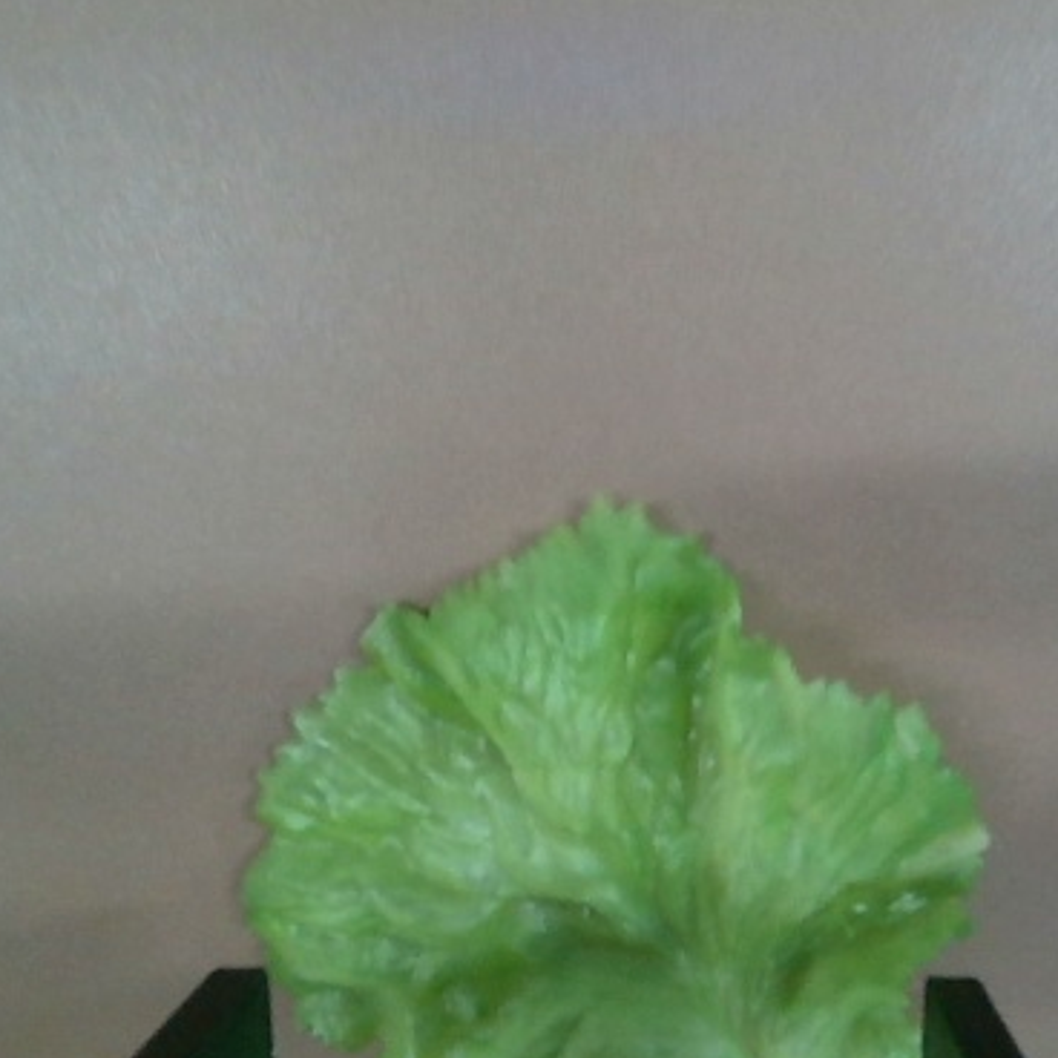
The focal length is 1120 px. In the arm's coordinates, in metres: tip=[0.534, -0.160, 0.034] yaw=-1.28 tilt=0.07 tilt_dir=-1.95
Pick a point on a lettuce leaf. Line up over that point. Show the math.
Lettuce leaf: pixel (625, 881)
Going straight down, the gripper lands at: (606, 919)
Gap right in the picture ≈ 0.004 m
Gap up in the picture ≈ 0.007 m
Picture right, in the arm's axes = (cos(yaw), sin(yaw)) = (cos(-1.28), sin(-1.28)) = (0.287, -0.958)
Picture up, in the arm's axes = (-sin(yaw), cos(yaw)) = (0.958, 0.287)
Move = gap right · picture right + gap up · picture up = 0.004 · (0.287, -0.958) + 0.007 · (0.958, 0.287) = (0.008, -0.002) m
Target = tip + move = (0.534, -0.160) + (0.008, -0.002) = (0.542, -0.162) m
Distance to move = √(0.008² + (-0.002)²) = 0.008 m
Lined up before moving (within 0.02 m)? 0.008 < 0.02, so yes
